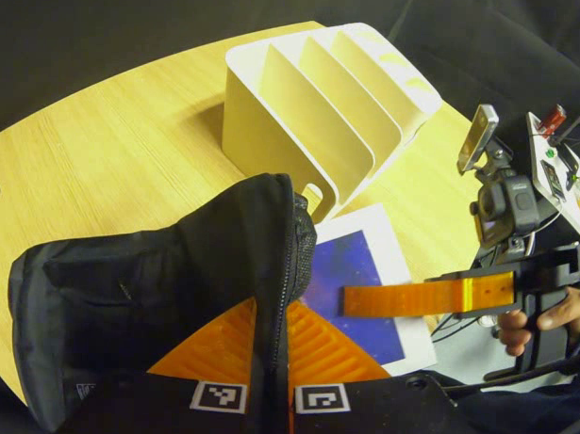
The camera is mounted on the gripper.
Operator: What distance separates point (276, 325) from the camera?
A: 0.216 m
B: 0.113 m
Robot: B
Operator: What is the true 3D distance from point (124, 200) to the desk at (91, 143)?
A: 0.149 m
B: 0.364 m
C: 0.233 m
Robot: A
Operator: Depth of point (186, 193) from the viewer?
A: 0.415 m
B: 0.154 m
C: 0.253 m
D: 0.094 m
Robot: A
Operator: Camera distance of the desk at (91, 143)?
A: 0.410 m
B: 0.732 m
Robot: A
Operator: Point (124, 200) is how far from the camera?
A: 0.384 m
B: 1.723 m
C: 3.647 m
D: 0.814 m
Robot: A
